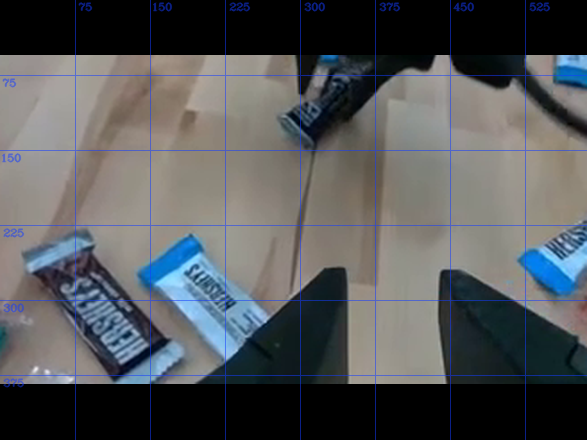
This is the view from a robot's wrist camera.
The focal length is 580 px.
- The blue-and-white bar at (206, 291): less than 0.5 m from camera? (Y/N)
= Y
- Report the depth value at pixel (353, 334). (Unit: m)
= 0.288
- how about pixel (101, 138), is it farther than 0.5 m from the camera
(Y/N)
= N
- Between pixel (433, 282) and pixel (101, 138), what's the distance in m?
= 0.213
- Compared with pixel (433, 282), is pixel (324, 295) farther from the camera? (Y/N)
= N
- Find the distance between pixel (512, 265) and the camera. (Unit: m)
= 0.320
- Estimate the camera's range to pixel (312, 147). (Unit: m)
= 0.364
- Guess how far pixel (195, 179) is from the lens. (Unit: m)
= 0.342
